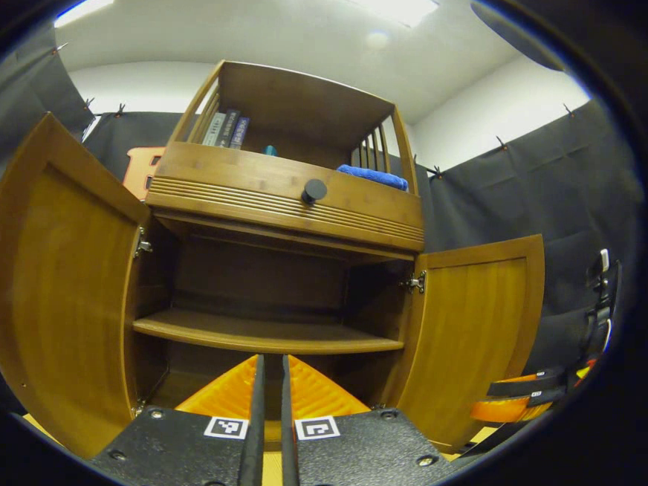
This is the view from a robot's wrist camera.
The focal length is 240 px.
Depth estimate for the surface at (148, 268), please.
36.7 centimeters
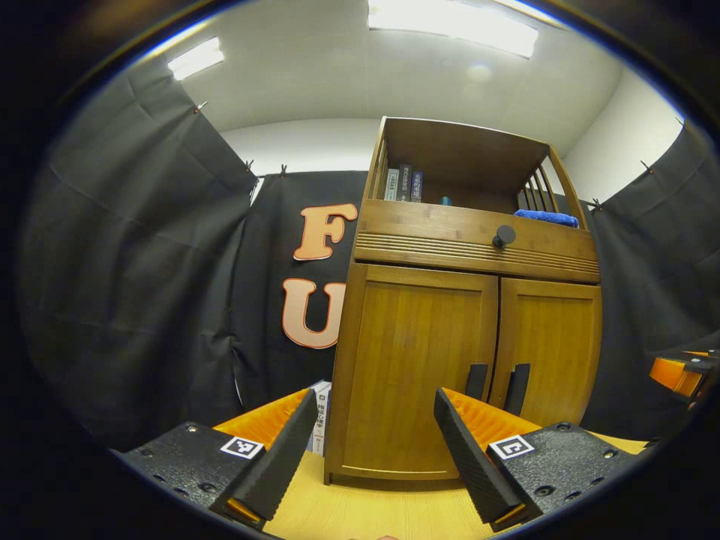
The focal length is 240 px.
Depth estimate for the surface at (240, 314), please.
100.6 centimeters
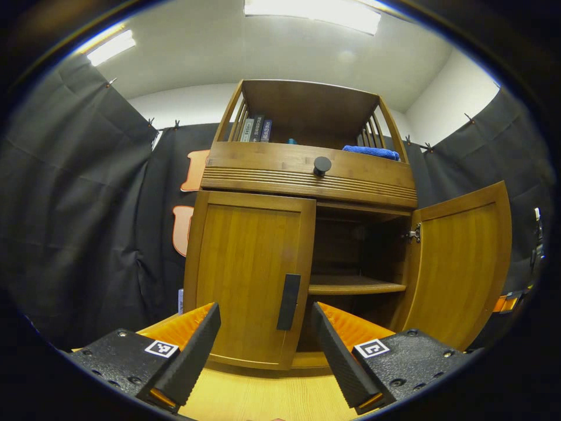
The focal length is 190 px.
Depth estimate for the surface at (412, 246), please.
37.9 centimeters
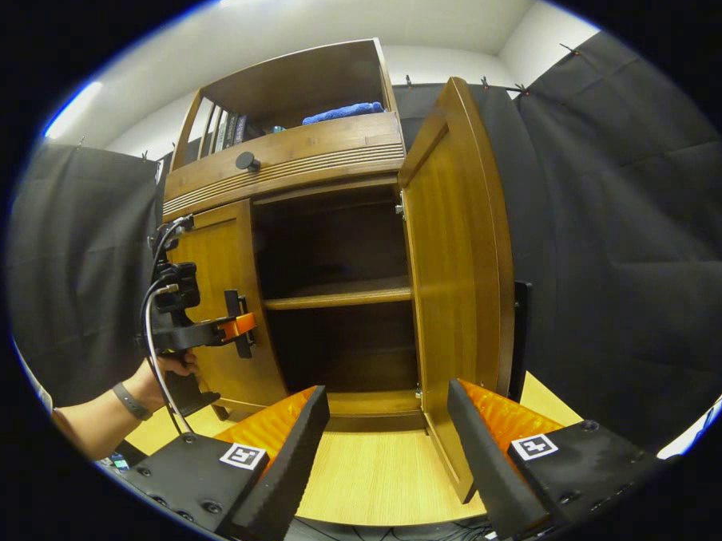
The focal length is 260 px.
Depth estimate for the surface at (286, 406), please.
11.3 centimeters
